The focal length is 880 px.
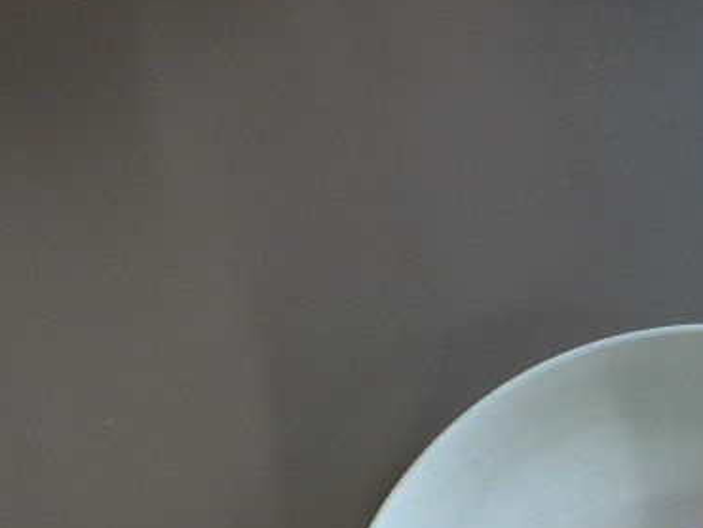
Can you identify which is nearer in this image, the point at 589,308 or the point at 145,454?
the point at 145,454

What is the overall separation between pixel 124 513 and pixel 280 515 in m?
0.039

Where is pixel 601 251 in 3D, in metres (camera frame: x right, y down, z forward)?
(0.067, -0.003, 0.247)

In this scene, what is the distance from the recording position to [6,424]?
218mm

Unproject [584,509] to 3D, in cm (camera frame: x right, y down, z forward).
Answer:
(5.8, 6.2, 22.5)

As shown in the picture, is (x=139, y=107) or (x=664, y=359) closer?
(x=664, y=359)

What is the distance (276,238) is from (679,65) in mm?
124

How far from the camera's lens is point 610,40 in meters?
0.261

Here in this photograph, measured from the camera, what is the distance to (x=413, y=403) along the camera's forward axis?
23.1cm

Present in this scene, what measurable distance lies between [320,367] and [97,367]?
0.190ft

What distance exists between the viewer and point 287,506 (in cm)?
22.1

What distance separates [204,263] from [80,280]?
0.033m

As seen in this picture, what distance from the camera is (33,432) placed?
0.716 ft

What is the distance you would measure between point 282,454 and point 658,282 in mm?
111

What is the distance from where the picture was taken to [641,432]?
22.8 centimetres

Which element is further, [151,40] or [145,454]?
[151,40]

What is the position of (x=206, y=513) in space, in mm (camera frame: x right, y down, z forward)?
(-37, 63, 218)

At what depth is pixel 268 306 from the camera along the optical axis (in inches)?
9.16

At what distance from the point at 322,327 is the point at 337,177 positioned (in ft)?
0.137

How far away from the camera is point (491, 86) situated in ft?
0.834

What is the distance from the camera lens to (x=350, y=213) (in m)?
0.241
